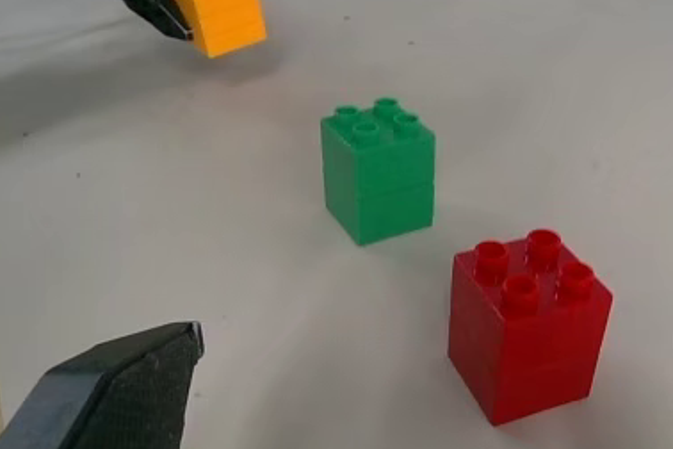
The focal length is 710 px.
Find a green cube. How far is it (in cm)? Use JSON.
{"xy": [376, 148], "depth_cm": 23.4}
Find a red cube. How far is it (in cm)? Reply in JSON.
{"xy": [531, 309], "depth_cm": 16.7}
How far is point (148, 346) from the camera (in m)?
0.085
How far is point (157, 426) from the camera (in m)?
0.085
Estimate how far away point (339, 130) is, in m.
0.244
